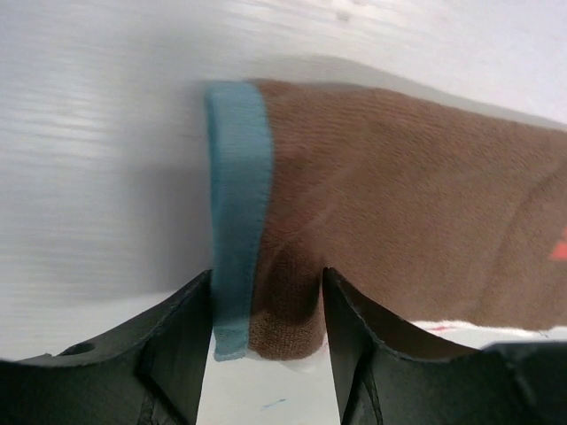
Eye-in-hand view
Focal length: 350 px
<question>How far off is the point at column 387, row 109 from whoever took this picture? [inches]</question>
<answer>4.9 in</answer>
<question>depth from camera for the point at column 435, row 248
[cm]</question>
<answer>16.7 cm</answer>
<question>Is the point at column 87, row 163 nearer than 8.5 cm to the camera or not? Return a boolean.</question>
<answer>false</answer>
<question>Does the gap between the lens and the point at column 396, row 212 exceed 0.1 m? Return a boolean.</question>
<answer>true</answer>
